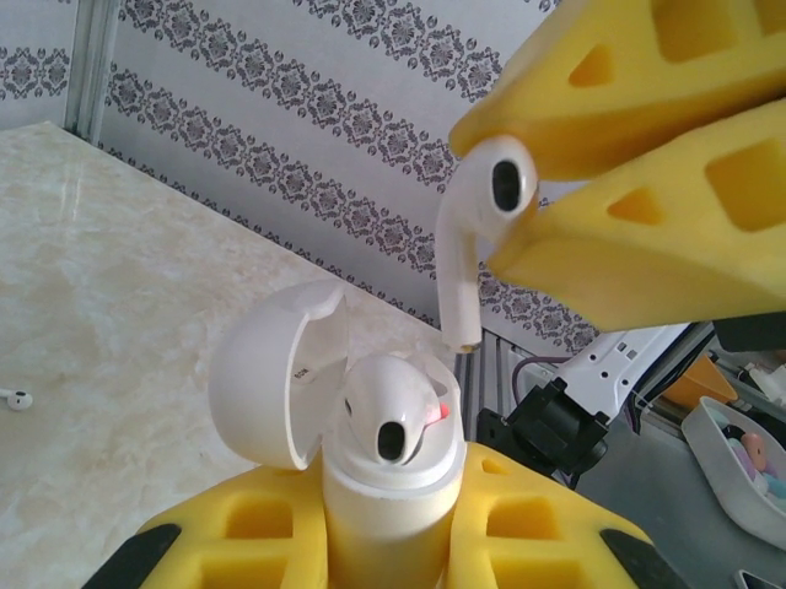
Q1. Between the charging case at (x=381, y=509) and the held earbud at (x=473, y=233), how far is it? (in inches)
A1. About 1.6in

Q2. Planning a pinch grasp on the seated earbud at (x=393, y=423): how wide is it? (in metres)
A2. About 0.014m

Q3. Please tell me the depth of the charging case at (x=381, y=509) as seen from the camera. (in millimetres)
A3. About 65mm

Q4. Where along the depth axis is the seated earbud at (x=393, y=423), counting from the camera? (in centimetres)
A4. About 6.4cm

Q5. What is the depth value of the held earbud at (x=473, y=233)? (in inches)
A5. About 2.8in

